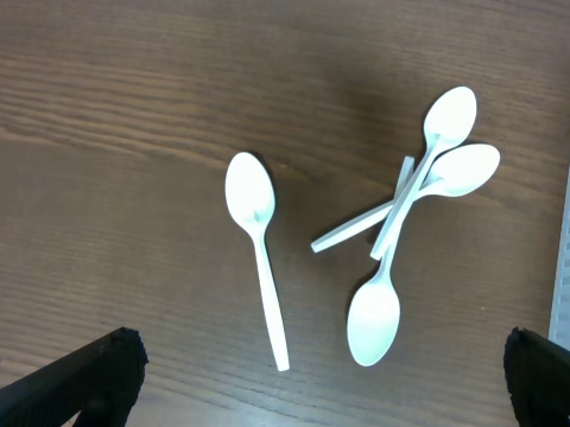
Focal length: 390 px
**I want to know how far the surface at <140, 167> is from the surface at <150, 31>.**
~13.2 centimetres

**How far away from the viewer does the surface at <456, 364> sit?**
Its depth is about 27.4 centimetres.

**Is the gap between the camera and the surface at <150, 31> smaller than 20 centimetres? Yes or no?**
no

